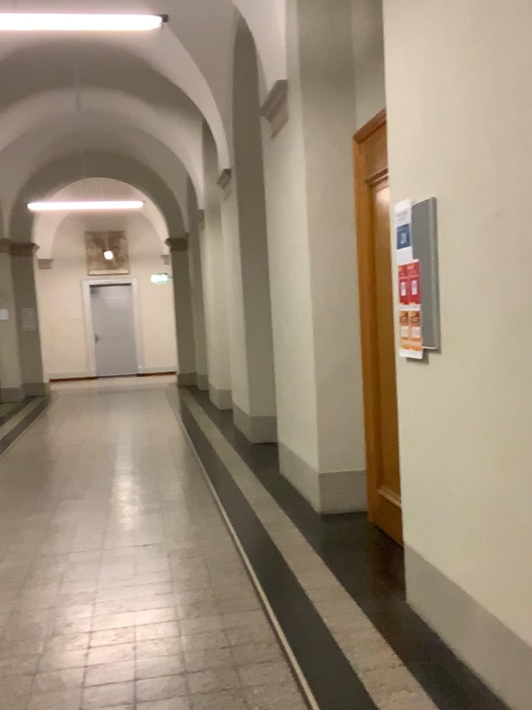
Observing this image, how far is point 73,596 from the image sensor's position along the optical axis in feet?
14.1

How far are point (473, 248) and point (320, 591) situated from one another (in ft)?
6.64

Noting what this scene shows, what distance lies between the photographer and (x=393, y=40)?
3723 mm

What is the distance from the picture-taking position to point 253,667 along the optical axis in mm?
3317

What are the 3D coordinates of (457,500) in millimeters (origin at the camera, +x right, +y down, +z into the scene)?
(742, 562, 3238)

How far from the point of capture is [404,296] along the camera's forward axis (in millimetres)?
3682

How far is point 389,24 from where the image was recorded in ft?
12.4

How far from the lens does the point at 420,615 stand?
372cm

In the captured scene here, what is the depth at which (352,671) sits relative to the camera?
10.6ft

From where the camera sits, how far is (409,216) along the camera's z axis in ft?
11.7

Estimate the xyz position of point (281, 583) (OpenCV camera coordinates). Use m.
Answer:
(0.08, 1.19, 4.35)

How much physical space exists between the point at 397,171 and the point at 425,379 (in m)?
0.92

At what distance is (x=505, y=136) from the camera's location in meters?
2.65

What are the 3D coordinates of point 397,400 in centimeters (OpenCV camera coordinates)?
(63, 22, 405)
